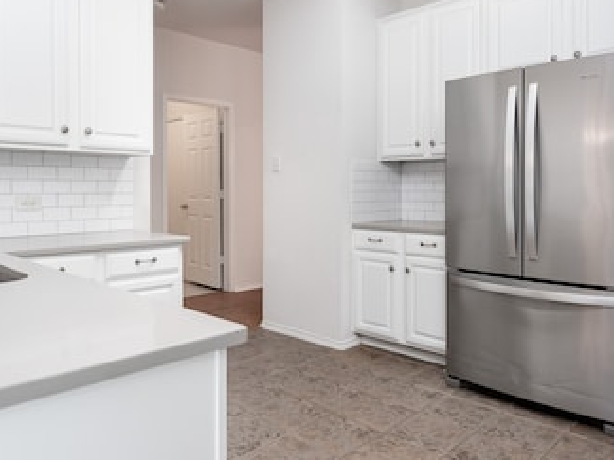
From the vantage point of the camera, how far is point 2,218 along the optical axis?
266 centimetres

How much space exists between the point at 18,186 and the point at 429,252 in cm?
239

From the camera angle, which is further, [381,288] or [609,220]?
[381,288]

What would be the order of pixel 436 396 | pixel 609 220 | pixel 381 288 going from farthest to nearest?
pixel 381 288 → pixel 436 396 → pixel 609 220

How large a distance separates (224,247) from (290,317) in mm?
1867

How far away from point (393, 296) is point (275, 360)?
2.88 ft

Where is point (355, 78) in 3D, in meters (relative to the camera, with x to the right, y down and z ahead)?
(0.34, -1.09, 3.65)

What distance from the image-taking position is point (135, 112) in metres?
2.84

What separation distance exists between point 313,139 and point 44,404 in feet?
10.6

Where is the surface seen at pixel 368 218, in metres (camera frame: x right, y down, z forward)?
(0.45, -0.09, 3.83)

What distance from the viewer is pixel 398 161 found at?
397 cm

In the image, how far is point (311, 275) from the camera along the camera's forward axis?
3.86 metres

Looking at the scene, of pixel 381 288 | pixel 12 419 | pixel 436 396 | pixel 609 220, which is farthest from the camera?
pixel 381 288

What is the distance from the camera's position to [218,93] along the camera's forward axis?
5386mm

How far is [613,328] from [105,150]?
2629mm

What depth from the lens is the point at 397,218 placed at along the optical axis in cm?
406

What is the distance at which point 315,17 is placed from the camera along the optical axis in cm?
370

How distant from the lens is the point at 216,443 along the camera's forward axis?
0.92 metres

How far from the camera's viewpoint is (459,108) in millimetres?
2880

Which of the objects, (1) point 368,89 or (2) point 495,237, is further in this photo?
(1) point 368,89

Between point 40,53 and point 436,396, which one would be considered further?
point 436,396

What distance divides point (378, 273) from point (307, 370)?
31.5 inches

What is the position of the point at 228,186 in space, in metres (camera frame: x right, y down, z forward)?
(-0.84, -0.48, 5.53)
